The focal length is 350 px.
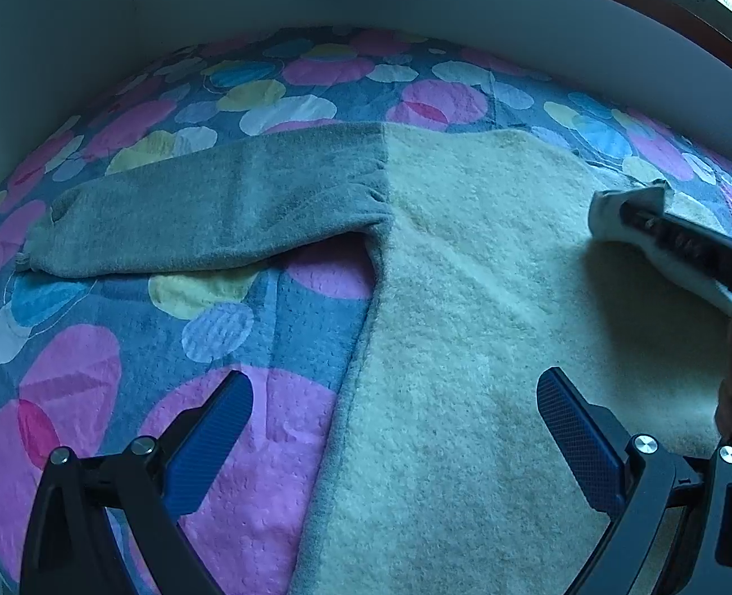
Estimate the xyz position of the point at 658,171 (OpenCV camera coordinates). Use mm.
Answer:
(441, -186, 361)

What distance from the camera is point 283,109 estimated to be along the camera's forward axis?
400mm

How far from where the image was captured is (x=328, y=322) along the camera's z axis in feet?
0.730

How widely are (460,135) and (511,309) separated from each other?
0.235 m

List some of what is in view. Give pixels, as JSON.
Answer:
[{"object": "bedspread", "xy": [87, 361]}]

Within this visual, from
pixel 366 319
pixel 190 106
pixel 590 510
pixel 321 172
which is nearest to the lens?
pixel 590 510

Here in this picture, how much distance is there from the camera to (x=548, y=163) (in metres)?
0.332

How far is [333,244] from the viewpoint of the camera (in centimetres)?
25.7

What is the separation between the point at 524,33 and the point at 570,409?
75.5 centimetres

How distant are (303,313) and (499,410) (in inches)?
5.30

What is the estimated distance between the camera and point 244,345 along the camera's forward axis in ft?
0.673

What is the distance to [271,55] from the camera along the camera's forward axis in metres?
0.535

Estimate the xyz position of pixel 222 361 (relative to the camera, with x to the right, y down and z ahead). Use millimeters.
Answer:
(-87, 40, 197)

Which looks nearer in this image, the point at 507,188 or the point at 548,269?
the point at 548,269

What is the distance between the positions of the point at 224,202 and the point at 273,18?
0.651m

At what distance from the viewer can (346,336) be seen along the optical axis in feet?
0.711

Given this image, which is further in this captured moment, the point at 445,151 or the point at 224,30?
the point at 224,30

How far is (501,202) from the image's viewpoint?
28.9 centimetres
